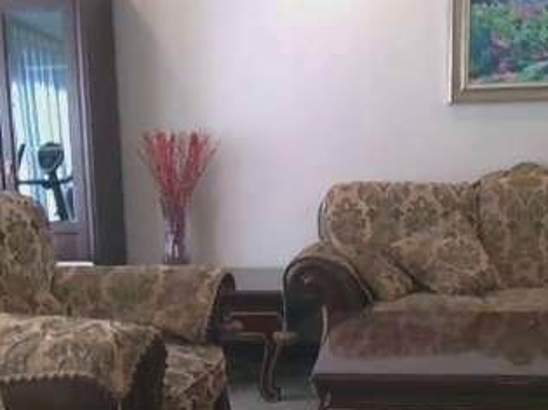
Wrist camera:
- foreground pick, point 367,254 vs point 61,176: Point 367,254
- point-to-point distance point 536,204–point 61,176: 7.7ft
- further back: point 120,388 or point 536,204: Point 536,204
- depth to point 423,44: 11.8ft
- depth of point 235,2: 12.3ft
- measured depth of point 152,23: 12.5ft
